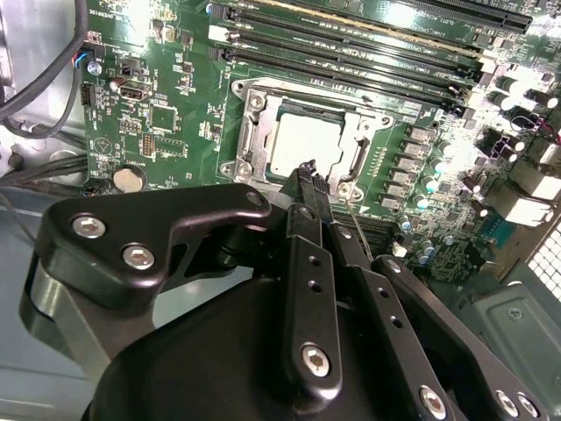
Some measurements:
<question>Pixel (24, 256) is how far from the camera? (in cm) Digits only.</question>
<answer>22.2</answer>
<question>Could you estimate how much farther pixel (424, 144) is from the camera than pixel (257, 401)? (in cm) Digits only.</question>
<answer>16.6</answer>
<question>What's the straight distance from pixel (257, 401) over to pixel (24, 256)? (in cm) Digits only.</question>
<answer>22.7</answer>
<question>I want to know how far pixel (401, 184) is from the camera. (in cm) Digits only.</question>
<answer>23.9</answer>
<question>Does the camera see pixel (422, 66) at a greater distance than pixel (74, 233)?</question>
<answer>yep</answer>
